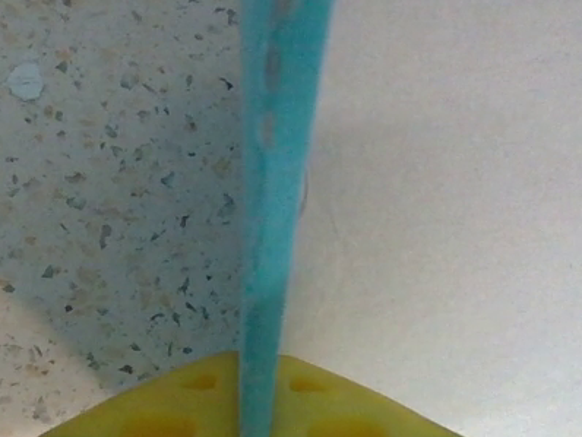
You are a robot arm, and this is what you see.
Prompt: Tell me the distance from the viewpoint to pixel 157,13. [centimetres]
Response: 12.1 cm.

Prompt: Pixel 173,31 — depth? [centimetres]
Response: 12.2 cm.

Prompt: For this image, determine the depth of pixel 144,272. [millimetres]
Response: 123 mm.

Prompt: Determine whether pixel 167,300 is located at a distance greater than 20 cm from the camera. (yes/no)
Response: No.

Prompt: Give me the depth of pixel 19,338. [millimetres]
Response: 116 mm.

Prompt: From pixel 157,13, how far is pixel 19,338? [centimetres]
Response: 7.6 cm.

